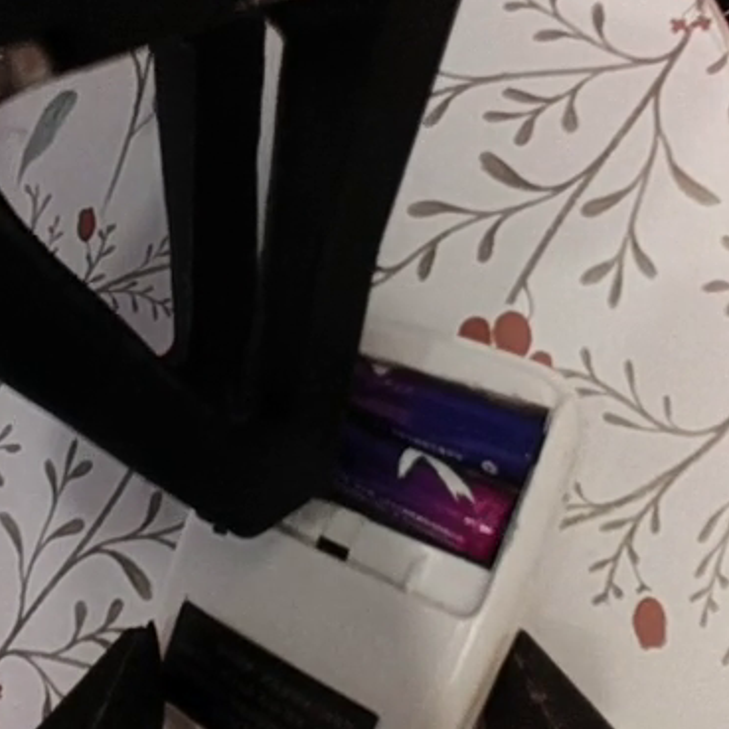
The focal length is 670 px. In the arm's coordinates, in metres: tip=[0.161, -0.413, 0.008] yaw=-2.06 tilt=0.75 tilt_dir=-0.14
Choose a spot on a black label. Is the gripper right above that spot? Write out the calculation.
Black label: at (283, 720)
Spot straight below the gripper: (326, 662)
Offset right in the image ~ -0.003 m
Offset up in the image ~ -0.006 m
Image right, in the arm's axes = (cos(yaw), sin(yaw)) = (cos(-2.06), sin(-2.06)) = (-0.470, -0.883)
Image up, in the arm's axes = (-sin(yaw), cos(yaw)) = (0.883, -0.470)
Move = offset right * image right + offset up * image up = -0.003 * (-0.470, -0.883) + (-0.006) * (0.883, -0.470) = (-0.004, 0.005) m
Target = tip + move = (0.161, -0.413) + (-0.004, 0.005) = (0.157, -0.408) m
Distance to move = sqrt((-0.004)**2 + 0.005**2) = 0.006 m
Lined up (within 0.02 m)? 0.006 < 0.02, so yes
